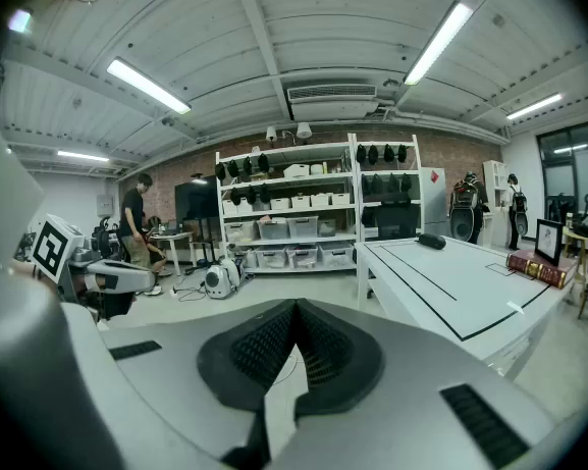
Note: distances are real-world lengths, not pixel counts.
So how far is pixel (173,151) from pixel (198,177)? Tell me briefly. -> 4.6 ft or so.
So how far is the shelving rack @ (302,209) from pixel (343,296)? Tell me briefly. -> 4.0 ft or so.
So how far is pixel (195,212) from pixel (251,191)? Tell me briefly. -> 4.6 ft or so.
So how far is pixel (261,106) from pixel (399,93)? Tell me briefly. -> 7.8 ft or so.
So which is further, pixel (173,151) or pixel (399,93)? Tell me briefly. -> Pixel (173,151) is the farther one.
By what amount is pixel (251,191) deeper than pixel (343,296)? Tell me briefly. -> Depth difference is 1.1 ft.
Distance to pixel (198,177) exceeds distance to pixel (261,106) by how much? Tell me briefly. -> 1.3 ft.
